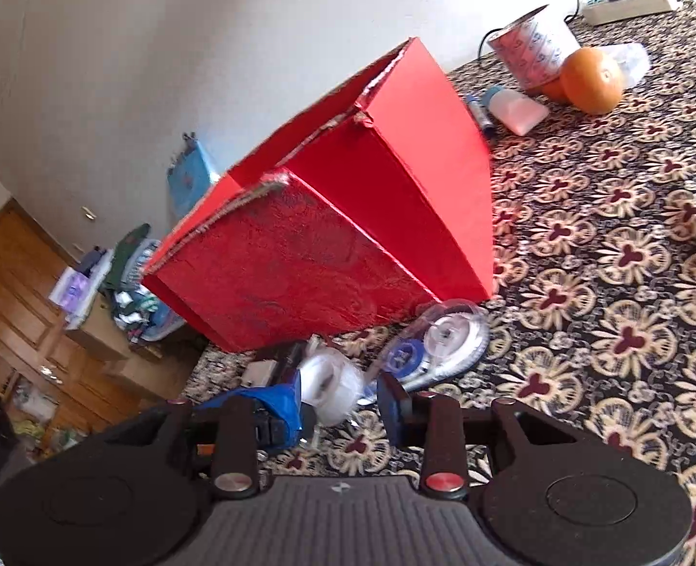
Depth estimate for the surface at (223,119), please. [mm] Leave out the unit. 843
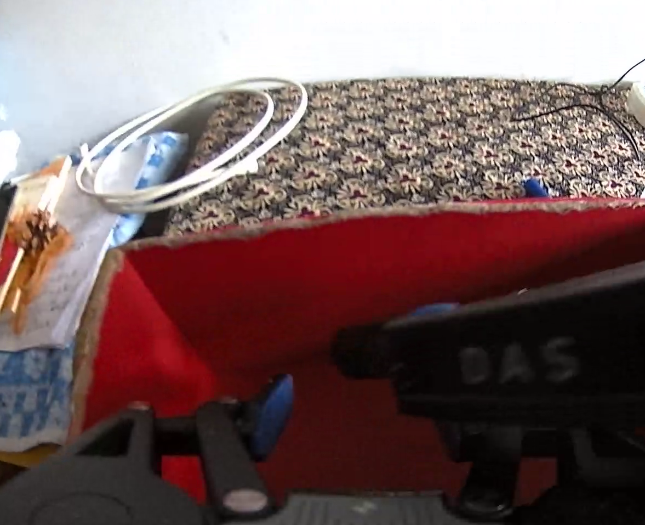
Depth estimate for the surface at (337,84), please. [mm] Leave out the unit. 486
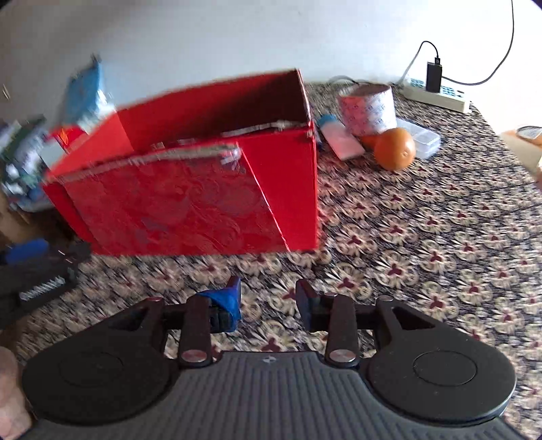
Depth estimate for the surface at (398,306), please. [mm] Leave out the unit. 77
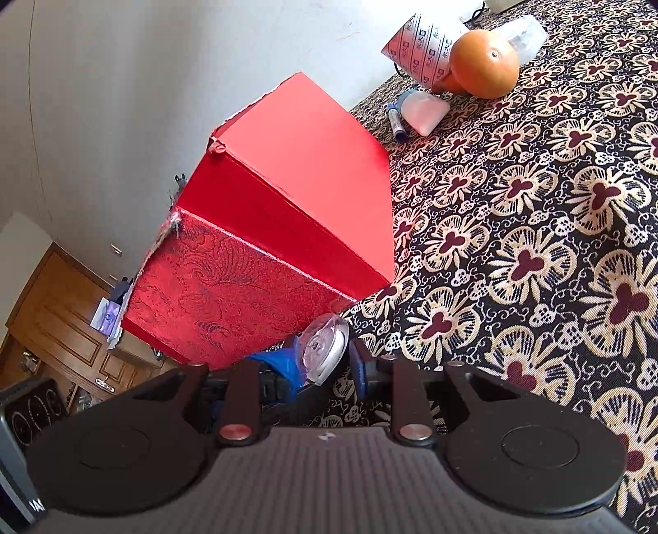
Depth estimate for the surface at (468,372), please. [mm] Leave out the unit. 77
